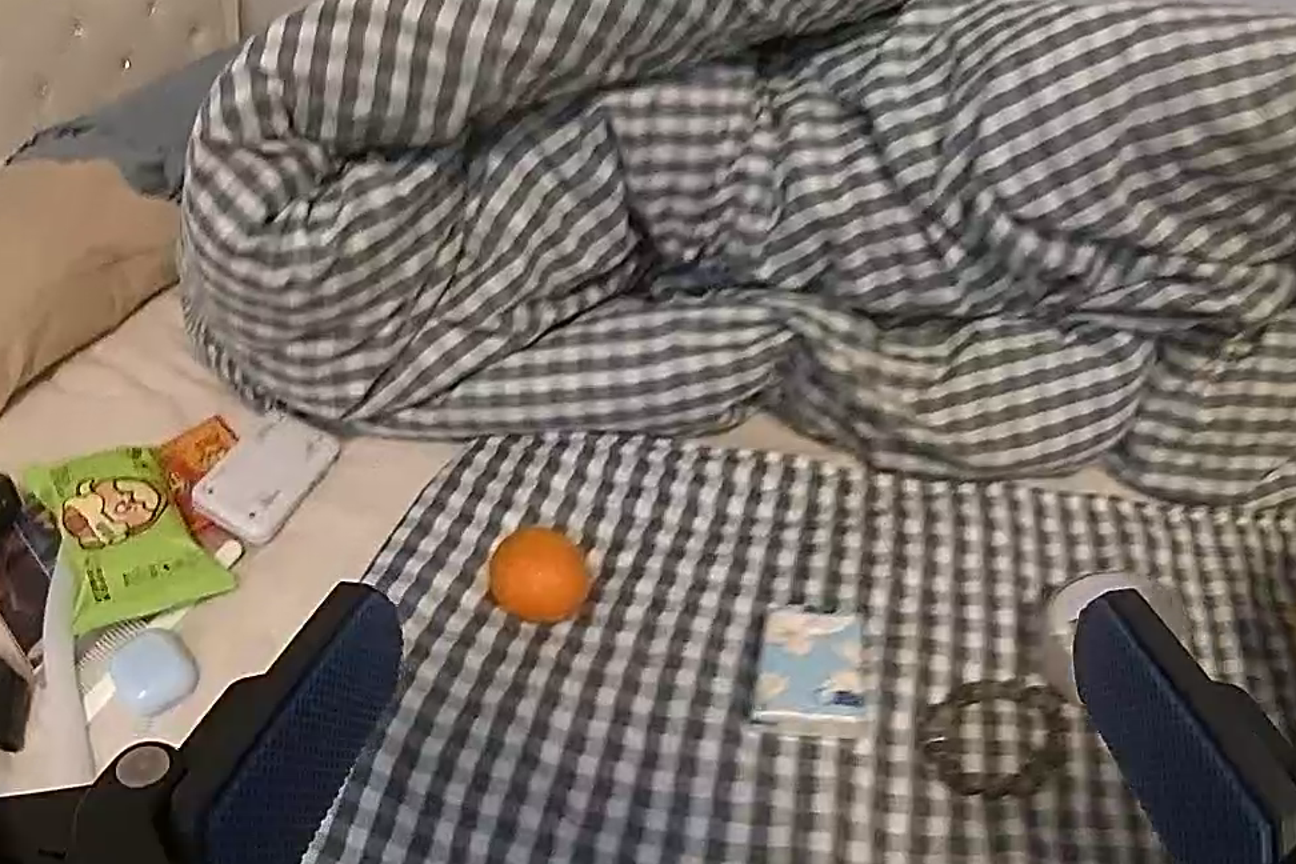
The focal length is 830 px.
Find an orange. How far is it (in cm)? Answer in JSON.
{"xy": [540, 574], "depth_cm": 42.1}
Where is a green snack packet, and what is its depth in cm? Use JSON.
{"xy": [134, 555], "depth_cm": 36.4}
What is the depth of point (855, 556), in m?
0.48
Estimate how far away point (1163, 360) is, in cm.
51.9
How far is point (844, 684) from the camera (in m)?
0.38
